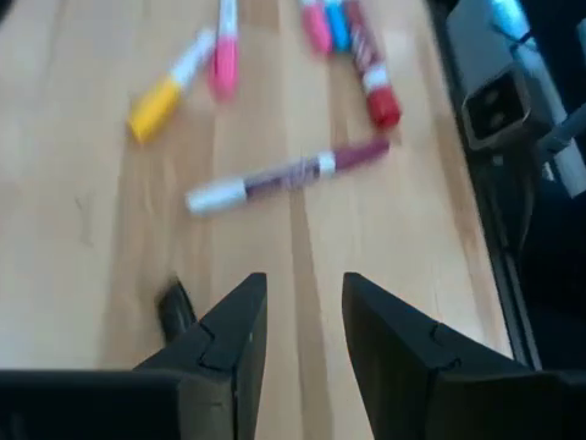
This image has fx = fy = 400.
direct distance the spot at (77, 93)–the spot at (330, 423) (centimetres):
20
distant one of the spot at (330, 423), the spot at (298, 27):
spot at (298, 27)
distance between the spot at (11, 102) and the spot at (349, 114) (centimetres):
19
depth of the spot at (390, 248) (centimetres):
24
